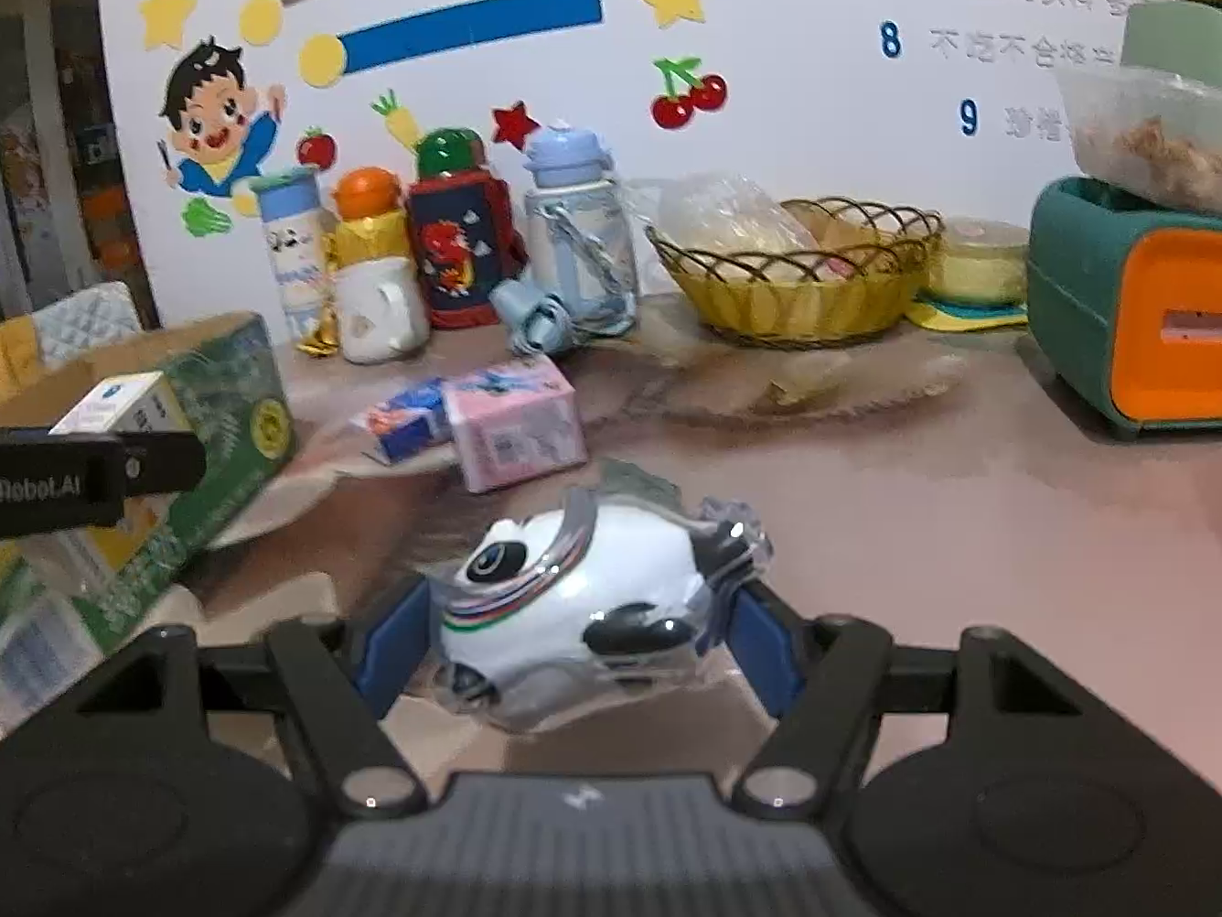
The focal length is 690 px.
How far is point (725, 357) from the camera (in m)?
0.488
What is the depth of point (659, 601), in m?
0.116
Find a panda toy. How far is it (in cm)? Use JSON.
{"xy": [593, 605], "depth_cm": 11.6}
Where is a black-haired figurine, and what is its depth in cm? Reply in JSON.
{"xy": [221, 142], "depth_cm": 69.4}
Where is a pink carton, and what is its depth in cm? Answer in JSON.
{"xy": [511, 415], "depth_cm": 34.6}
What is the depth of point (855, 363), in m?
0.448
